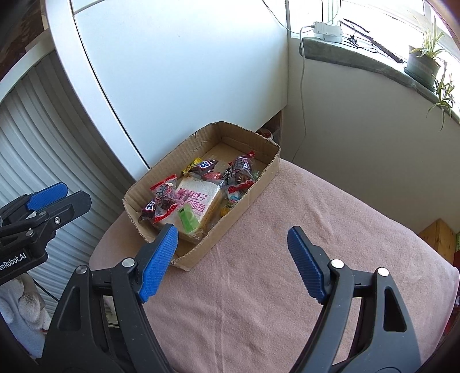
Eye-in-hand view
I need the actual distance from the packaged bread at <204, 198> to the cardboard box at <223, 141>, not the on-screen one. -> 182 mm
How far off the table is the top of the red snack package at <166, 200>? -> 71 mm
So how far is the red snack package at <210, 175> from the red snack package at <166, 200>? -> 95 mm
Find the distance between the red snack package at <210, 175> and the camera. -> 317 mm
